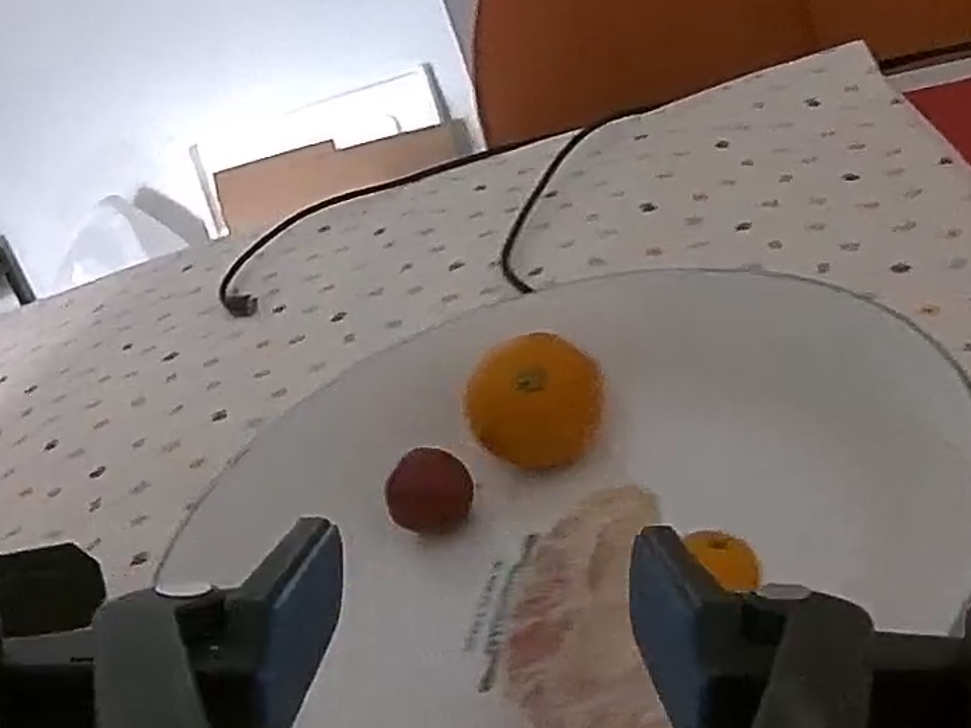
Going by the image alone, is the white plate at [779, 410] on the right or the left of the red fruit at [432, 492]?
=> right
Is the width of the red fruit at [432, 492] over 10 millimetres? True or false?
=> true
